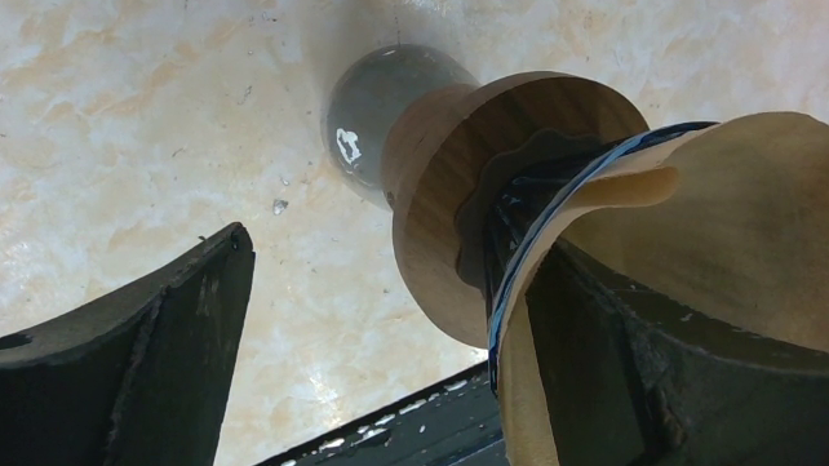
What is the fingertip distance to the wooden-collared dripper near 475,180, in m? Roughly is fine. Just the number.

0.04

do i go right to grab the brown paper coffee filter near 734,231? Return a boolean.

true

